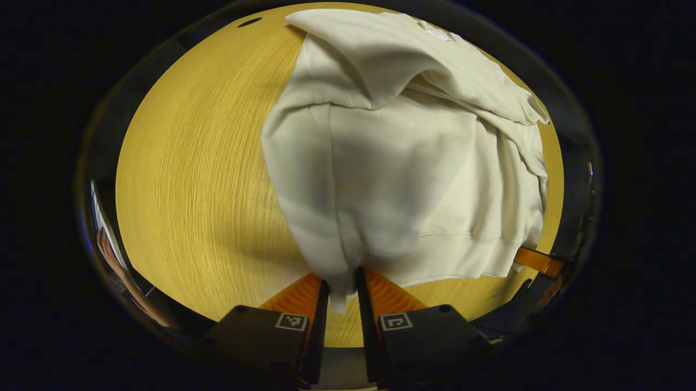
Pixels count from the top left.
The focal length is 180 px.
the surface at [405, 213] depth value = 0.12 m.
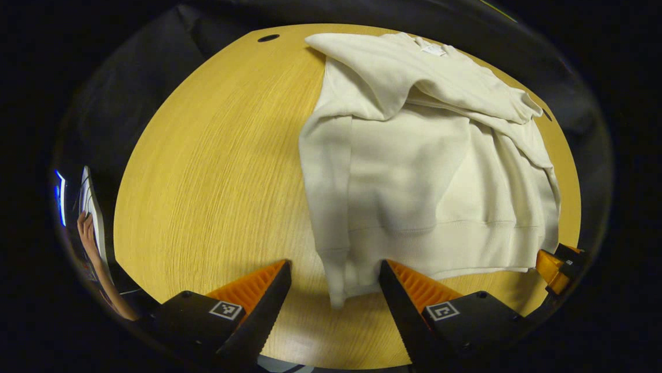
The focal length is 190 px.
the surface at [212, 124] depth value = 0.17 m.
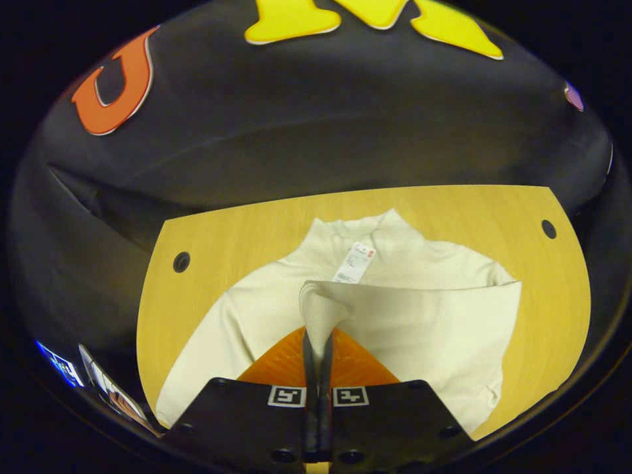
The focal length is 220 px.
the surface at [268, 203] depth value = 0.47 m.
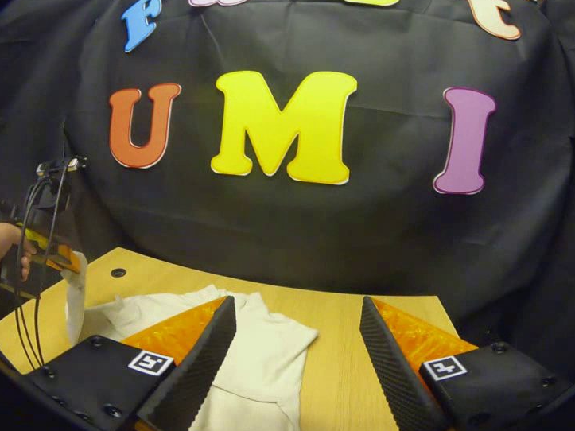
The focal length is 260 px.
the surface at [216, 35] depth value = 0.56 m.
